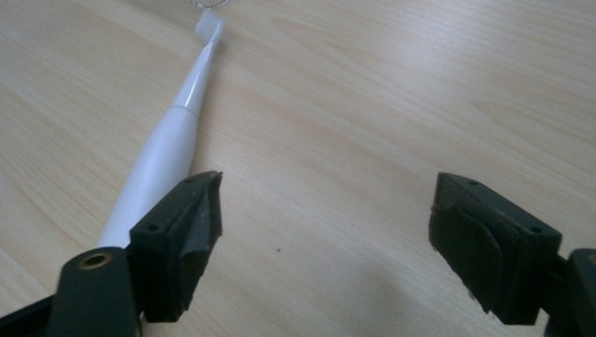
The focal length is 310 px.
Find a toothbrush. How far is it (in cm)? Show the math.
Position in the image: (166, 153)
Edge pixels: (154, 129), (194, 147)
Size in the image = √((194 - 154)² + (147 - 129)²) = 44 px
Actual size ≈ 2.1 cm
Depth = focal length · actual size / size in the image = 310 · 2.1 / 44 = 14.8 cm
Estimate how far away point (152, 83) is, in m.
0.191
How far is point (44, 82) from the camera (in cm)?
19.4
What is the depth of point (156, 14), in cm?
22.4
